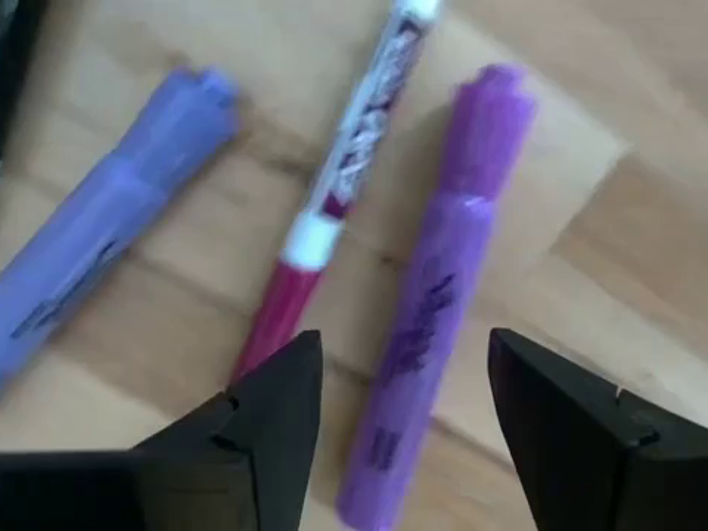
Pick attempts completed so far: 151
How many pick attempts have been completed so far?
So far, 151 pick attempts have been completed.

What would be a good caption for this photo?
Colorful markers on a wooden surface beneath an open gripper.

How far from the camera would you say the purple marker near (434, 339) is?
0.112 meters

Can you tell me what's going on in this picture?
A dark gripper is held open above a wooden surface where purple, bluish-purple and magenta-and-white markers are lying.

